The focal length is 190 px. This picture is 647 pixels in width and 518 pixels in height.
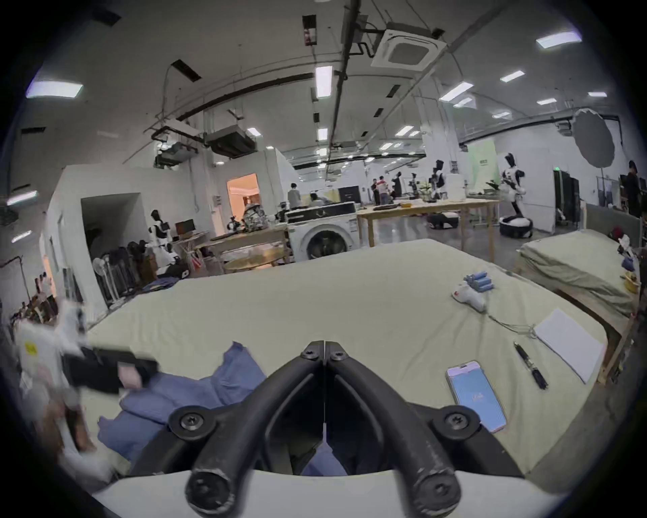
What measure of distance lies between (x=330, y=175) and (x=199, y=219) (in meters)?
5.71

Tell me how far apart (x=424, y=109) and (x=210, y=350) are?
778.7 cm

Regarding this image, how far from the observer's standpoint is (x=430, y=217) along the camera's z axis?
3909 millimetres

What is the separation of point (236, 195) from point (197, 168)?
1.75 meters

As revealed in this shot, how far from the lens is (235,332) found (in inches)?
20.31

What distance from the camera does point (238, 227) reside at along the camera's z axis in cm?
369.2

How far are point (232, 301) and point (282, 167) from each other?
6.71 metres

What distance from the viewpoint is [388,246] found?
1.09m

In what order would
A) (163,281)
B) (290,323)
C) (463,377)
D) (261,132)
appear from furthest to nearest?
1. (261,132)
2. (163,281)
3. (290,323)
4. (463,377)

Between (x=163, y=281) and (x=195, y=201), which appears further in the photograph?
(x=195, y=201)

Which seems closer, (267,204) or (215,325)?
(215,325)

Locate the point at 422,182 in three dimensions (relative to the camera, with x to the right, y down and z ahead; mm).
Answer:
(3523, -2746, 5919)

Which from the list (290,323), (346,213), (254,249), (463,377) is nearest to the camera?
(463,377)

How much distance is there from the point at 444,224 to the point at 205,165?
7.21 m

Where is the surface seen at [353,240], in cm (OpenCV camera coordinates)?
(26.2, -15.7, 162.7)

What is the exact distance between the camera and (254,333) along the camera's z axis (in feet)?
1.67

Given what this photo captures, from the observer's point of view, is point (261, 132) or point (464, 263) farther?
point (261, 132)

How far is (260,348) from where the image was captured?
0.44 m

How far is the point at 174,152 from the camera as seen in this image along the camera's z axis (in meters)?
3.87

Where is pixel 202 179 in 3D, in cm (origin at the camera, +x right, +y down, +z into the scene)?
(-400.2, -262.2, 514.7)

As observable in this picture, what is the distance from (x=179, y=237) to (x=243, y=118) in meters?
5.51

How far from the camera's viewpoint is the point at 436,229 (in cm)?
388.6

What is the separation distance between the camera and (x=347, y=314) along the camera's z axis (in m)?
0.54
